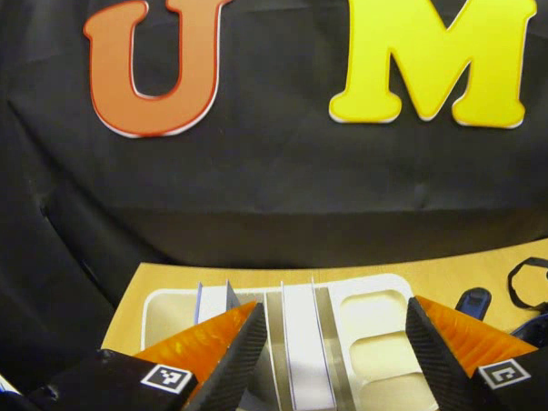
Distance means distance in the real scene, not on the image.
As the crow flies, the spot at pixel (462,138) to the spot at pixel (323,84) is 0.26 m.
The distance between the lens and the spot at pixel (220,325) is 0.13 m.
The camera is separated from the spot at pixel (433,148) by 0.42 m.
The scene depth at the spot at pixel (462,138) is 0.40 m.
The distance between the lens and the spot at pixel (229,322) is 0.14 m.
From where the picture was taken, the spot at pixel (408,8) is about 0.27 m away.
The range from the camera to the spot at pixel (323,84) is 0.37 m.
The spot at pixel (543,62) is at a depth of 0.26 m.
